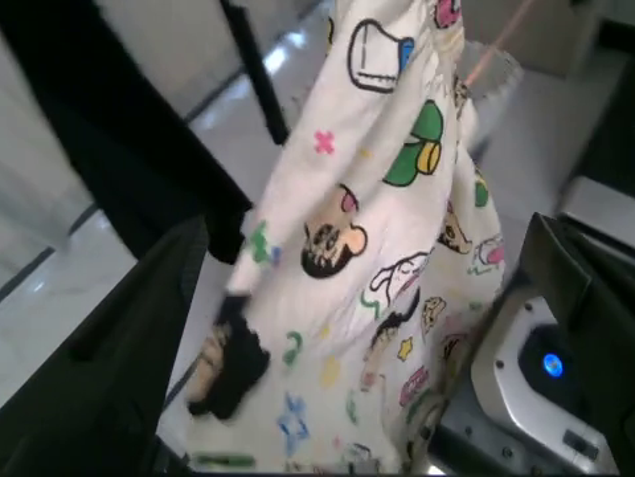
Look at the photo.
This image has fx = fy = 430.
Pixel 543,402 appears at a camera distance of 0.35 m.
The Euclidean distance from pixel 169,44 to pixel 147,49 measures 0.09 m.
Relative to the camera, pixel 169,44 sits at a depth of 1.50 m.
Between pixel 147,49 and pixel 613,147, the one that lies farther from the camera is pixel 147,49.
